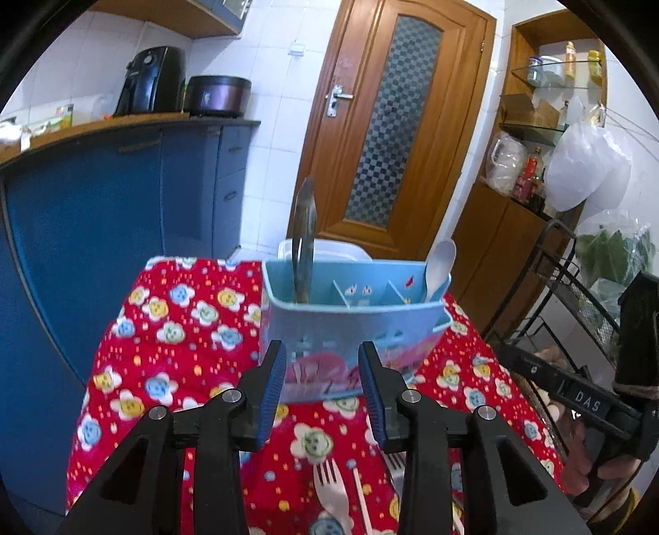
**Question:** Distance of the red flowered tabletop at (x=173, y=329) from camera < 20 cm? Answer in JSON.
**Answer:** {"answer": false}

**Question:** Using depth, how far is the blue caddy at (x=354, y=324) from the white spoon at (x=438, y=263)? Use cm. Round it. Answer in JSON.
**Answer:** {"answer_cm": 14}

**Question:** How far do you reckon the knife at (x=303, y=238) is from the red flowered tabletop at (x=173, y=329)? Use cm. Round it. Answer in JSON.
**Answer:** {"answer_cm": 22}

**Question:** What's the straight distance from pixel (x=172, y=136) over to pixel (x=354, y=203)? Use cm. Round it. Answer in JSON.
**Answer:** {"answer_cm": 102}

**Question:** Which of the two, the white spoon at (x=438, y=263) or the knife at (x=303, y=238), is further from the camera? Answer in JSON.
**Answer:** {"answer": "white spoon"}

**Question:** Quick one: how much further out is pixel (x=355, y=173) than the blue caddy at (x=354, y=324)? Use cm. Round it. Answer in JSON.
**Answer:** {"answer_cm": 107}

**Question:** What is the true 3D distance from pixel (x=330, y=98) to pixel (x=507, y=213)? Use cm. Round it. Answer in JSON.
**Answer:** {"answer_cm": 99}

